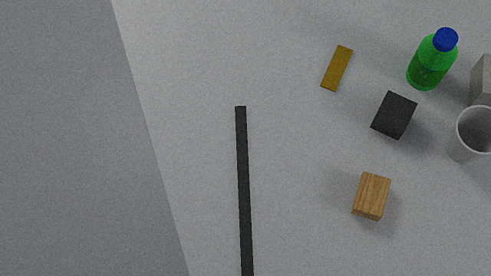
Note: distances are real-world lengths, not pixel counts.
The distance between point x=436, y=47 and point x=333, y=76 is 15.9 cm.
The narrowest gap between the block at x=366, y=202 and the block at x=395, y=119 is 6.7 cm.
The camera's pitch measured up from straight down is 19 degrees.
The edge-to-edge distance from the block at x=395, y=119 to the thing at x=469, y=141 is 5.5 cm.
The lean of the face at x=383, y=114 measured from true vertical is 89 degrees.
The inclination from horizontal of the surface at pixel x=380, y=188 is 0 degrees.
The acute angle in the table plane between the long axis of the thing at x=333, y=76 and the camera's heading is 27 degrees.
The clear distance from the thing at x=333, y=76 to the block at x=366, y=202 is 13.2 cm.
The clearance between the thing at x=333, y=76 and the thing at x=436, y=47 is 8.3 cm.
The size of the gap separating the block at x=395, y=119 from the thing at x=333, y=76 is 6.7 cm.
